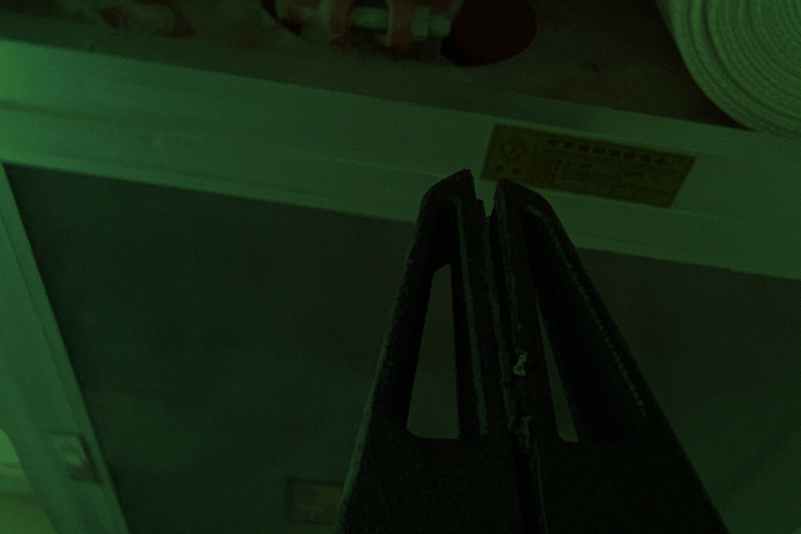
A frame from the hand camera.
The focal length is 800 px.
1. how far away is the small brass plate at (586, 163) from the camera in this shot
About 37.0 centimeters.
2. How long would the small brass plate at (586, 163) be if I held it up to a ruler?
About 9.6 centimeters.
